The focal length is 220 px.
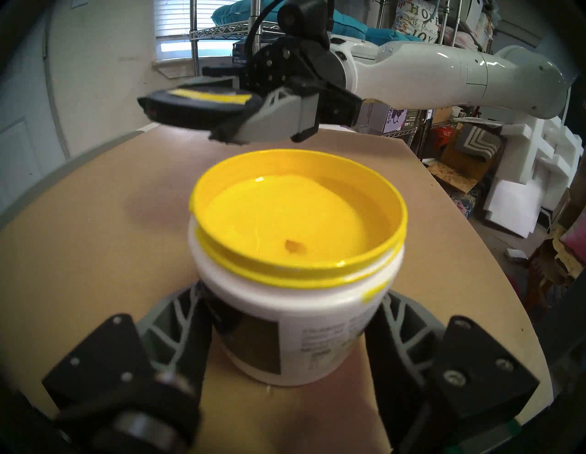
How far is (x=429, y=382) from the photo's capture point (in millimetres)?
49

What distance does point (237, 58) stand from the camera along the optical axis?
0.662 meters

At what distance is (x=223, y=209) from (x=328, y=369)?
82 mm

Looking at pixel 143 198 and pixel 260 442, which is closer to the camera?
pixel 260 442

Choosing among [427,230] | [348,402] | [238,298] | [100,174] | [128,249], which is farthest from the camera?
[100,174]

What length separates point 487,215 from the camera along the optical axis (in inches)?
63.72

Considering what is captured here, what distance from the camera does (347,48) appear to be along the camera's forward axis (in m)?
0.225

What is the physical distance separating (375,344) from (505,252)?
6.561ft

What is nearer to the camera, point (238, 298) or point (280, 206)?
point (238, 298)

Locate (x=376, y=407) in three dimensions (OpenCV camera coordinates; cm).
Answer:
(3.7, 7.9, 8.5)

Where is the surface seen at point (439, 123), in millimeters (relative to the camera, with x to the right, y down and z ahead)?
(1153, -800, 1584)

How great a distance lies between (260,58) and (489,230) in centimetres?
218.2

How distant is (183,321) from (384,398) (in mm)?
76

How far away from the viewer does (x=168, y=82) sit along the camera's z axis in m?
0.768

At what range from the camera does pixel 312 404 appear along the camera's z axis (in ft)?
0.282

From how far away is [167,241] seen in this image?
153mm

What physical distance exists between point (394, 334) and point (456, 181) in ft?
6.621

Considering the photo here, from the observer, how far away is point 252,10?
418 millimetres

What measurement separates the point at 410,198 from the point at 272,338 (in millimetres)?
223

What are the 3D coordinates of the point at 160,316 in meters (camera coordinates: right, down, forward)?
(-0.048, 0.033, 0.076)

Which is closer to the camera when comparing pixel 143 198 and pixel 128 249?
pixel 128 249

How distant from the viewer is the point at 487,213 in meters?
1.625

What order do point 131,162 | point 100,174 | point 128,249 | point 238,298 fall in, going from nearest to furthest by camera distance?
point 238,298
point 128,249
point 100,174
point 131,162
